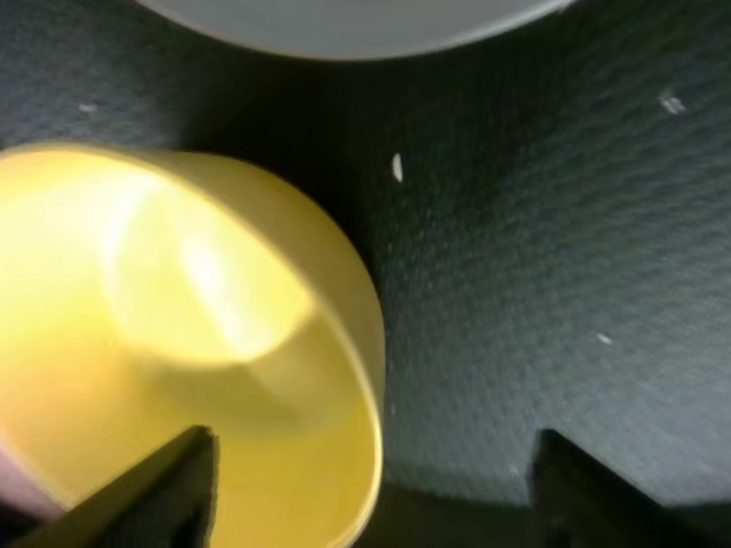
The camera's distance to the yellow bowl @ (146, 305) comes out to 15.9 cm.
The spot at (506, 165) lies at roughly 12.2 cm from the camera.
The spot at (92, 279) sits 15.1 cm from the camera.
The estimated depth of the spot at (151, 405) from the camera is 16.2 cm.
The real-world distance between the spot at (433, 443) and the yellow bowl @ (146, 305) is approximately 10.4 cm.
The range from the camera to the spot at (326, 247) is 11.9 cm.
